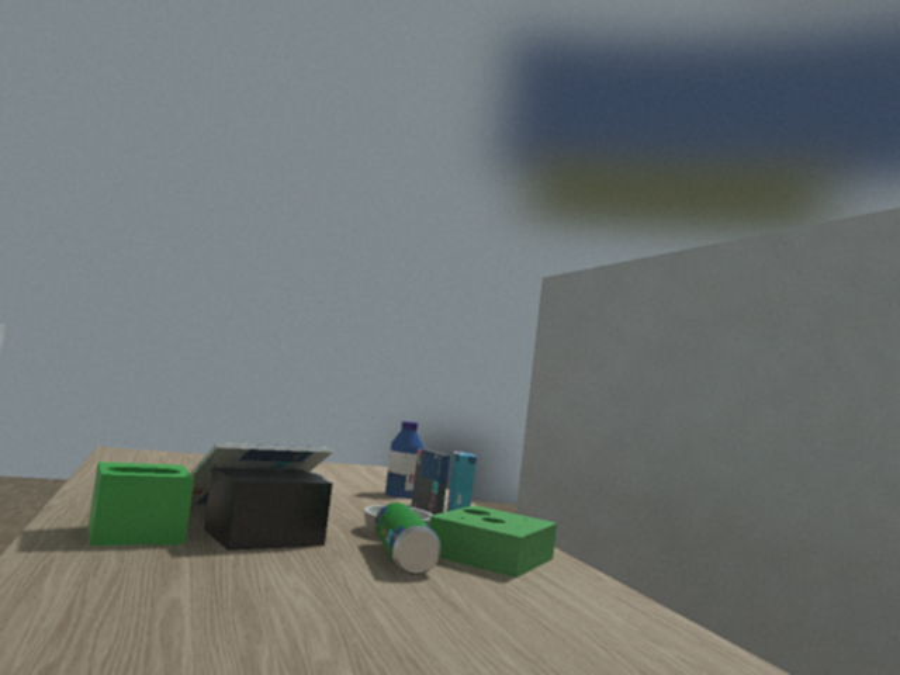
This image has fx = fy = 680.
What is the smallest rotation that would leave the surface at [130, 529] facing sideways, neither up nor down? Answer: 0 degrees
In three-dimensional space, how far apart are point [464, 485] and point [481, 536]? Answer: 245mm
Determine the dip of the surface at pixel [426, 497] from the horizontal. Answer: 90 degrees
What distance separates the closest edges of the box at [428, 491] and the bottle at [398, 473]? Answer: 48mm
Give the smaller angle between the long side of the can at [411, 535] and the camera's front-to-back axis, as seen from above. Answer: 15 degrees
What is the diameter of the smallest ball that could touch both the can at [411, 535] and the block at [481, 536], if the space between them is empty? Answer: 8mm
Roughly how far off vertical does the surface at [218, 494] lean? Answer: 0 degrees
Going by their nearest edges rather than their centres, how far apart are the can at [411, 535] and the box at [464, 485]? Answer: 180mm
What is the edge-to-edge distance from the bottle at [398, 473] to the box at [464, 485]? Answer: 129mm
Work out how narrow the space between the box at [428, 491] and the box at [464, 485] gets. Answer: 8mm
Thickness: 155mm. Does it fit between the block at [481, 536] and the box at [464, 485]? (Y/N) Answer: N
